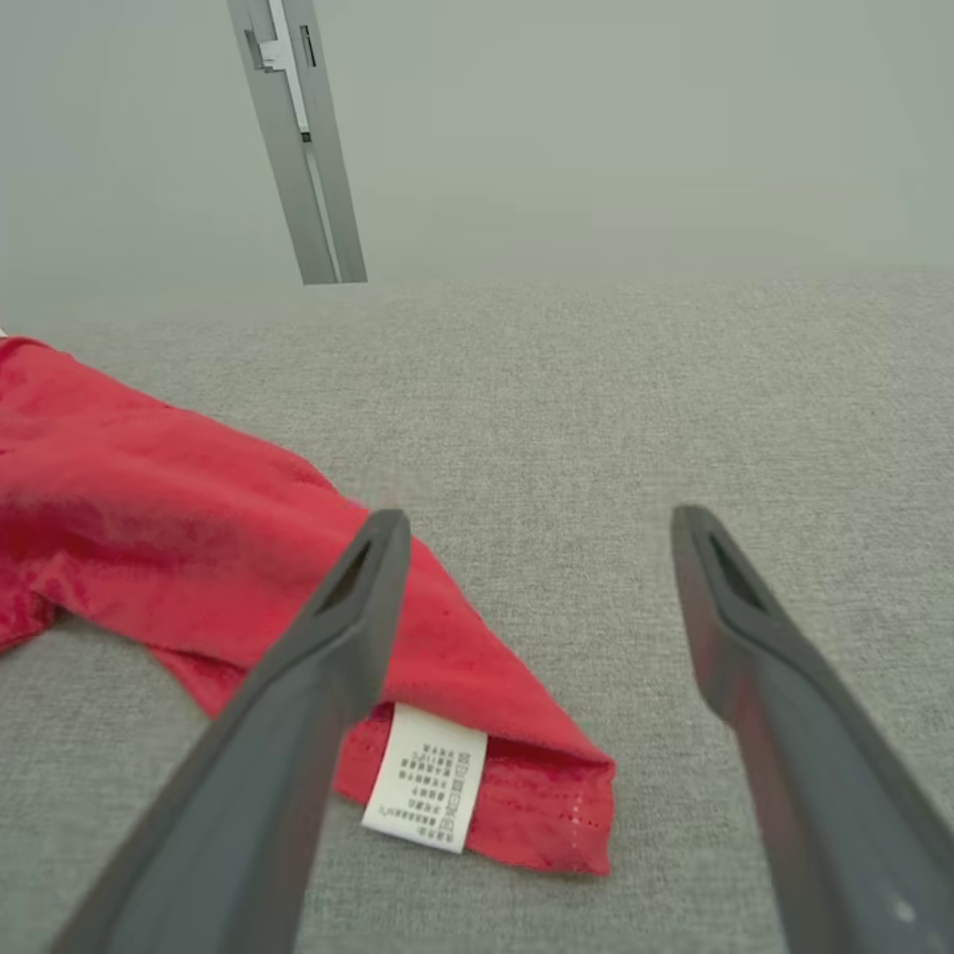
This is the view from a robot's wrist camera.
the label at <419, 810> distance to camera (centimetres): 15.9
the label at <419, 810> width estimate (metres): 0.025
